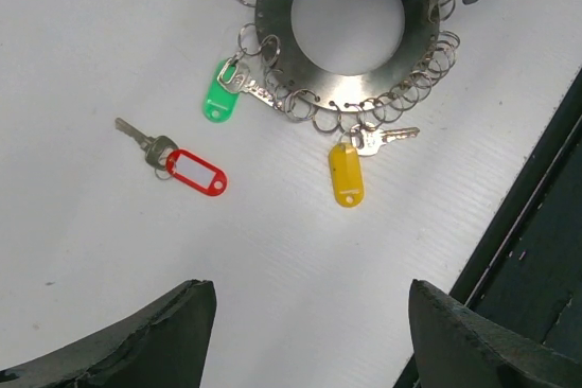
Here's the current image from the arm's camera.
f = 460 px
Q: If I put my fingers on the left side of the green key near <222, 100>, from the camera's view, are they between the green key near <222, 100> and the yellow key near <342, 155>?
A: no
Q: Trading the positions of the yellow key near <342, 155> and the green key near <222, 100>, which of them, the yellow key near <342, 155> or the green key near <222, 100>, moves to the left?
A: the yellow key
